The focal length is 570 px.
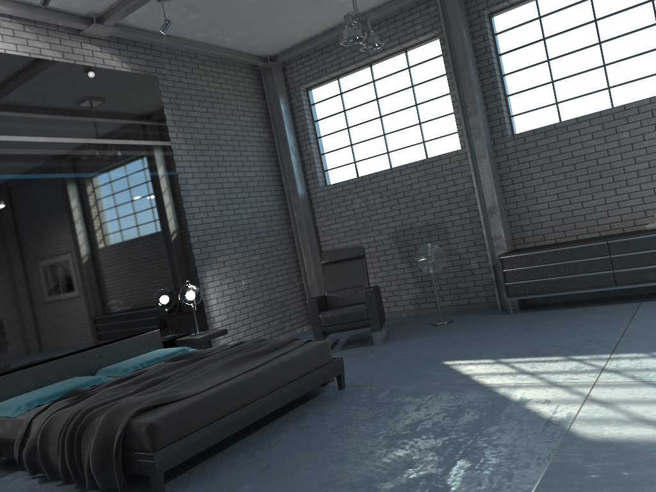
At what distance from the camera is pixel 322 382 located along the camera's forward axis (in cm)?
443

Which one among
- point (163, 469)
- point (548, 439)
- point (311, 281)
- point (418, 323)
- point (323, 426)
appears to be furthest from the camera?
point (311, 281)

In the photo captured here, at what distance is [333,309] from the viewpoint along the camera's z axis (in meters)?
6.26

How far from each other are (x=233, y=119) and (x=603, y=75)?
4587 mm

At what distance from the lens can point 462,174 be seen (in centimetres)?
706

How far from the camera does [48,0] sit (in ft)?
15.9

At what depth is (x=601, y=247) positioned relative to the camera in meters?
5.78

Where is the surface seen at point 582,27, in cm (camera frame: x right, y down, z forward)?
(282, -242, 628)

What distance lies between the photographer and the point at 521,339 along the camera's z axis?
203 inches

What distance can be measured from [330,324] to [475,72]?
337 centimetres

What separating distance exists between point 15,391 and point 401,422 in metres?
3.24

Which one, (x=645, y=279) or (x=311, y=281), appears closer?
(x=645, y=279)

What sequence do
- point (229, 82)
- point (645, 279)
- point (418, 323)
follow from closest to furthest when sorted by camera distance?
point (645, 279) → point (418, 323) → point (229, 82)

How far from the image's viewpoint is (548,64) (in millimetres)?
6508

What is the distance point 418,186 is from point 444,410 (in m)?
4.22

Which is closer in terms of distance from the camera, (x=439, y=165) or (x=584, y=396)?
(x=584, y=396)

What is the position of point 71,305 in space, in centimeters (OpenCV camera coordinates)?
(-242, 56, 535)

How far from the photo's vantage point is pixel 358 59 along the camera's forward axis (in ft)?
25.2

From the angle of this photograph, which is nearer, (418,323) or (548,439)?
(548,439)

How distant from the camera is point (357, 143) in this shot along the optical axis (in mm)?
8071

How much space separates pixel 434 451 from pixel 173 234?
430cm

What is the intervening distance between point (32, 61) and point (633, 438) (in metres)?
5.73

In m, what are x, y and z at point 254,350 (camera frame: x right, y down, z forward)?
(-0.61, 0.86, 4.70)
